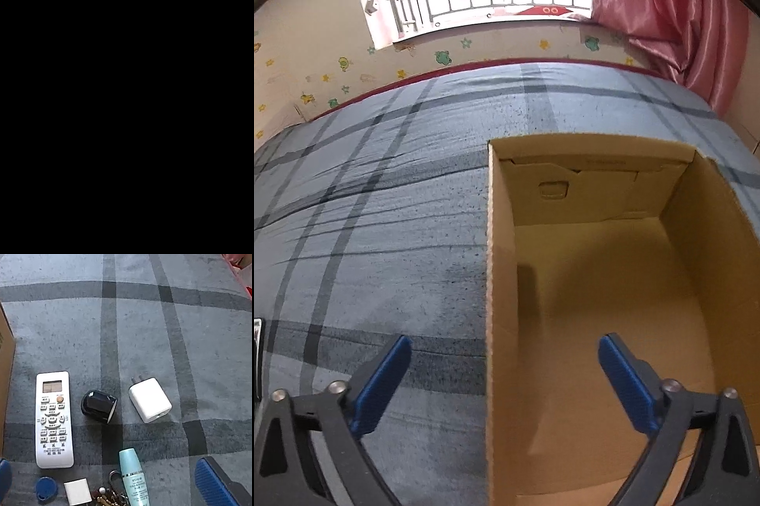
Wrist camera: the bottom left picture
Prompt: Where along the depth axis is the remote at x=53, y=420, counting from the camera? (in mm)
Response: 281

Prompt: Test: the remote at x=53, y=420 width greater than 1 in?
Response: yes

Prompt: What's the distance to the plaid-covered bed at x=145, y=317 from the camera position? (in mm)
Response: 384

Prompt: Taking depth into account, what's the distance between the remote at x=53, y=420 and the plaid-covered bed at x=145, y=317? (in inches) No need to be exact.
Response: 10

